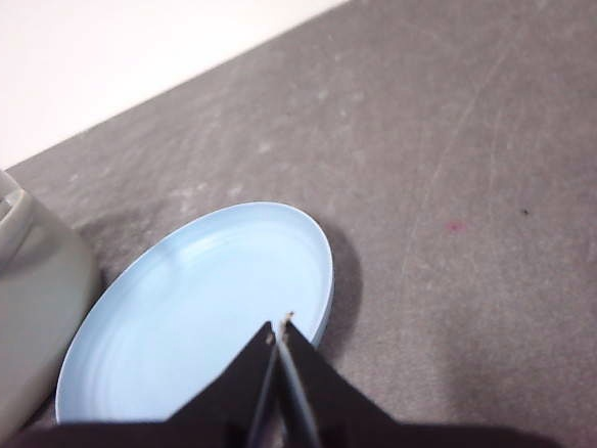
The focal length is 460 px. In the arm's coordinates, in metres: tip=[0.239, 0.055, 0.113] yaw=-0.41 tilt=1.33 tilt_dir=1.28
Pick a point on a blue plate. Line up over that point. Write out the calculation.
Blue plate: at (179, 318)
Where the gripper would land: below the image
Offset right in the image ≈ -0.123 m
Offset up in the image ≈ 0.143 m
Image right, in the arm's axes = (cos(yaw), sin(yaw)) = (cos(-0.41), sin(-0.41)) = (0.917, -0.399)
Image up, in the arm's axes = (-sin(yaw), cos(yaw)) = (0.399, 0.917)
Move = offset right * image right + offset up * image up = -0.123 * (0.917, -0.399) + 0.143 * (0.399, 0.917) = (-0.056, 0.180) m
Target = tip + move = (0.239, 0.055) + (-0.056, 0.180) = (0.183, 0.235) m
Distance to move = sqrt((-0.056)^2 + 0.180^2) = 0.189 m
Lined up before moving (within 0.02 m)? 0.189 >= 0.02, so no
